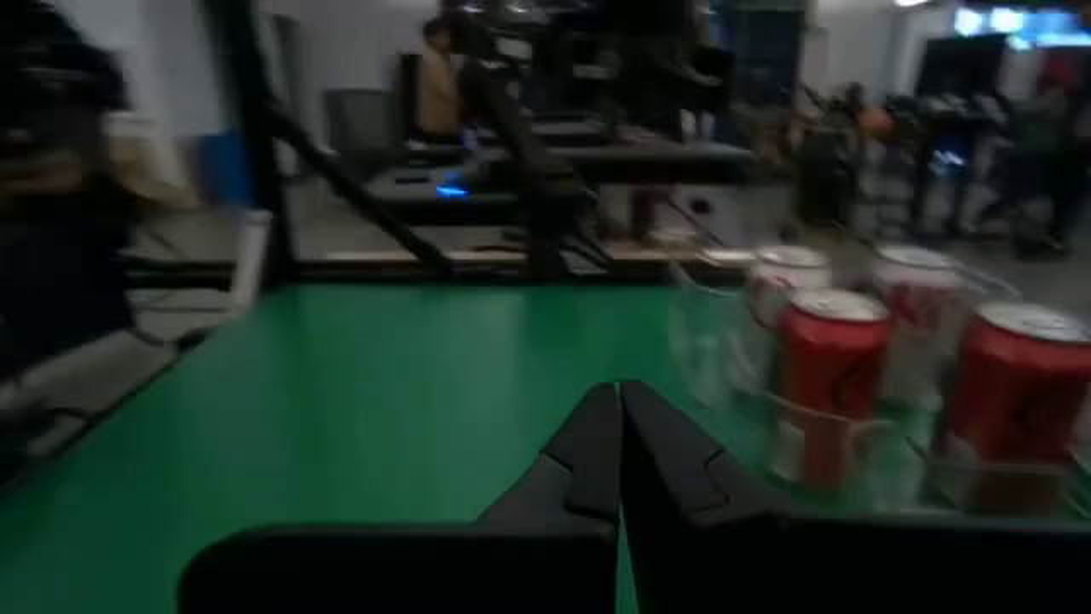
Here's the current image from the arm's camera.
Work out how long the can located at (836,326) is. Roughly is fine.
approximately 13 cm
